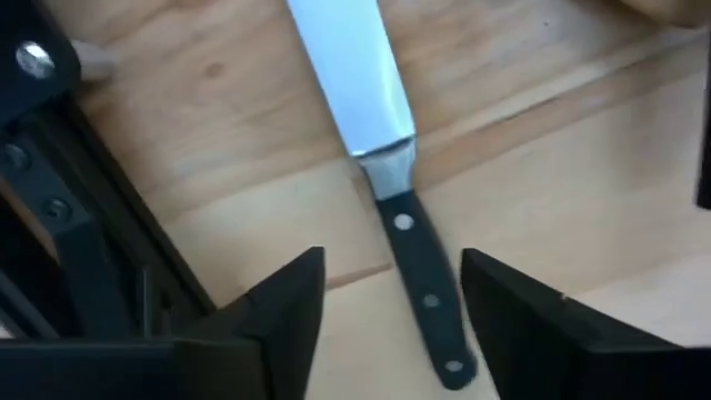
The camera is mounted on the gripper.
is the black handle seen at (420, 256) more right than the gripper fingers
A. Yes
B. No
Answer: A
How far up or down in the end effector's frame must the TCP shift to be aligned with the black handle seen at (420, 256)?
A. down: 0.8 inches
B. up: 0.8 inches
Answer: A
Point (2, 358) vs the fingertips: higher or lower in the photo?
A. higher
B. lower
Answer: B
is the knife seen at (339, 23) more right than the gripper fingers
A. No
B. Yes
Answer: A
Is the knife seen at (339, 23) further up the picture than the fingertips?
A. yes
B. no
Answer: A
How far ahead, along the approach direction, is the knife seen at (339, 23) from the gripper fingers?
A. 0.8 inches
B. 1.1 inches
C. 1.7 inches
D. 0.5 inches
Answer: C
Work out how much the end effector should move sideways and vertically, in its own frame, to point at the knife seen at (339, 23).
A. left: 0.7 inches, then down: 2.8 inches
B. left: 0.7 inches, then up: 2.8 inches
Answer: B
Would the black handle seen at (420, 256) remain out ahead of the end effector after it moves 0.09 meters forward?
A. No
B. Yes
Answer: A
